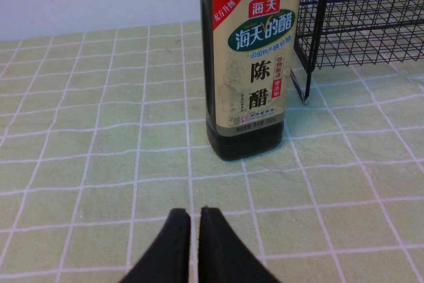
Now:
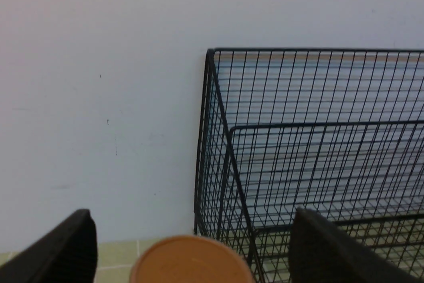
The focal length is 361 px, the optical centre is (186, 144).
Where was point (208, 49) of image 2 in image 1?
out of view
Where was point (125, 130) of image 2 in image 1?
out of view
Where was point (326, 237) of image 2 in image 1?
on the gripper
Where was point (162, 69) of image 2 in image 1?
out of view
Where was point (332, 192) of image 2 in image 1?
out of view
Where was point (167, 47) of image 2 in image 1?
out of view
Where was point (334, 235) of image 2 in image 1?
on the gripper
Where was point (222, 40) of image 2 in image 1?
out of view
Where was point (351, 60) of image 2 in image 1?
out of view
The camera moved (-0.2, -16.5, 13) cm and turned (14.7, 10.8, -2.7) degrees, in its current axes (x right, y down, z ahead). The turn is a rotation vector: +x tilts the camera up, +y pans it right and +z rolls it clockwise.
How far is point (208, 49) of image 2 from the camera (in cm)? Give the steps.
Same point in image 1: out of view, so can't triangulate
Estimated depth ≈ 34.3 cm
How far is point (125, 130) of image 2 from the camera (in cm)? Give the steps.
Same point in image 1: out of view, so can't triangulate
Estimated depth ≈ 37.2 cm
